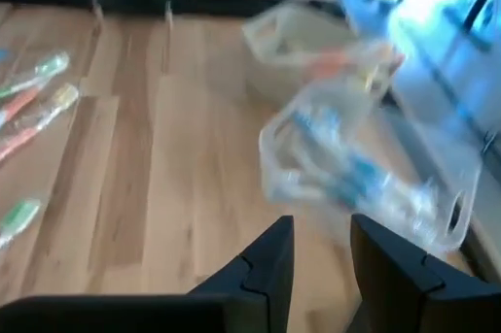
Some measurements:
Question: How far away is the toothbrush at 17,220 from the hand's fingertips?
a: 39 inches
b: 22 inches
c: 72 inches
d: 12 inches
Answer: d

